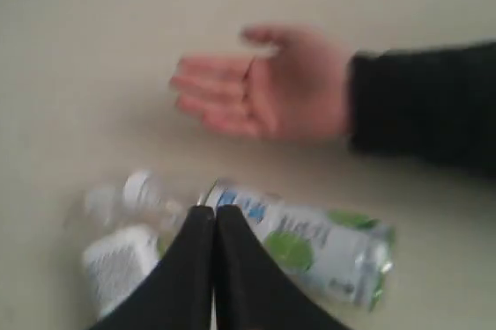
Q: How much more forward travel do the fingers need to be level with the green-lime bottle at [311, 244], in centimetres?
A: 17.5 cm forward.
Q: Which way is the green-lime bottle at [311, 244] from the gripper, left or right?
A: Right!
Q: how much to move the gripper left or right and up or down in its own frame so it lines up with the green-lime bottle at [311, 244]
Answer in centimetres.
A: 7.5 cm right; 13.3 cm down.
